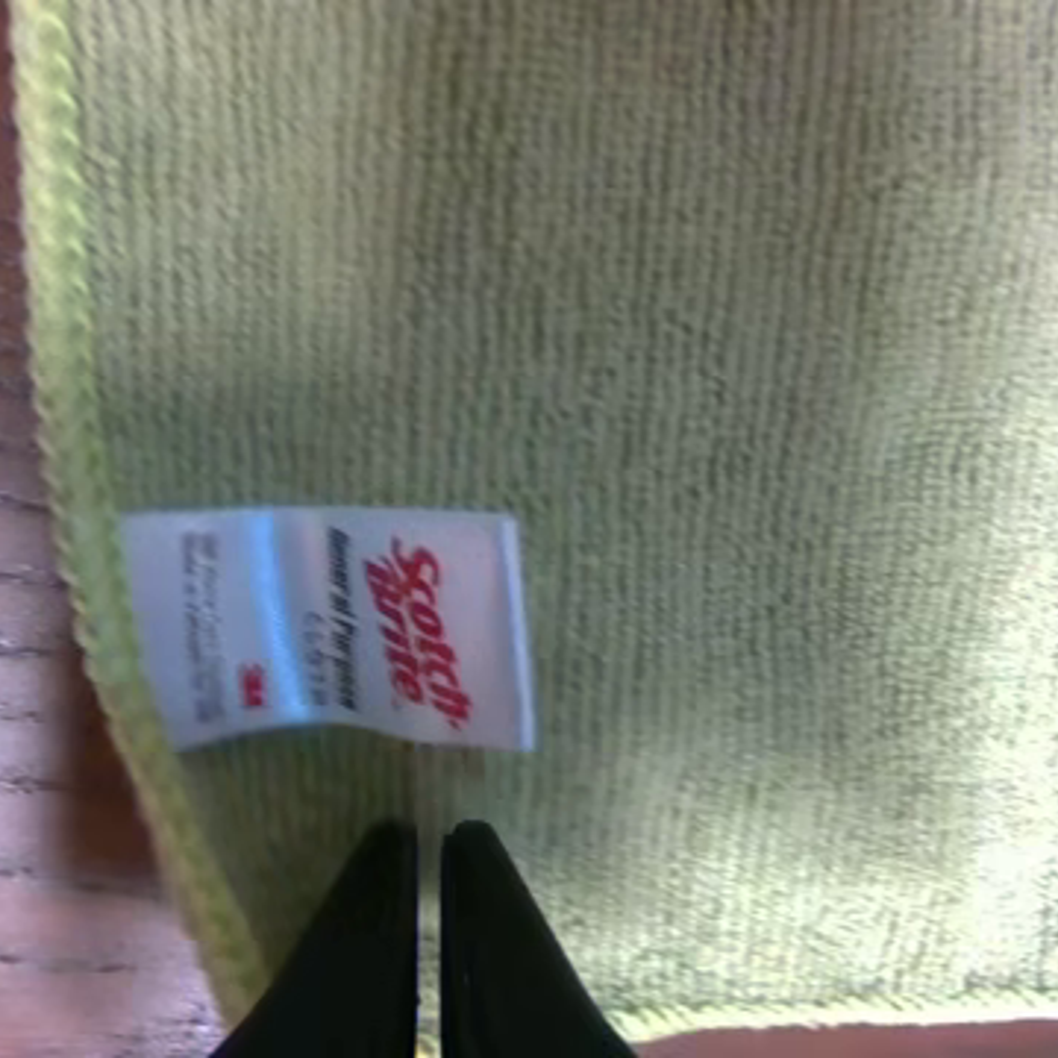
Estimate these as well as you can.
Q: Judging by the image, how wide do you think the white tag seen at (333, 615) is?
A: 0.021 m
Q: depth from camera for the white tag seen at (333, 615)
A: 0.091 m
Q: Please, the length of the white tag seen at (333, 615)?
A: 0.037 m
